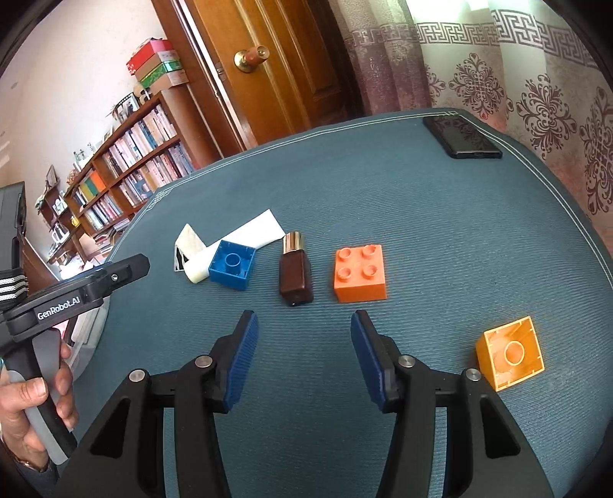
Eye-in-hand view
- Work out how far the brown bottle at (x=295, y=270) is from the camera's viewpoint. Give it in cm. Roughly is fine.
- 16 centimetres.
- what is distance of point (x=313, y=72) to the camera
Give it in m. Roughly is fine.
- 0.62 metres.
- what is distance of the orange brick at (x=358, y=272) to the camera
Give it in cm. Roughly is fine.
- 14 centimetres.
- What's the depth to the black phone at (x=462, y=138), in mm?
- 236 millimetres.
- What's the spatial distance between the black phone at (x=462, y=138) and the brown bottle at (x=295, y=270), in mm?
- 288 millimetres.
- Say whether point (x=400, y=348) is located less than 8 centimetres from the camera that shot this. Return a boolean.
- False
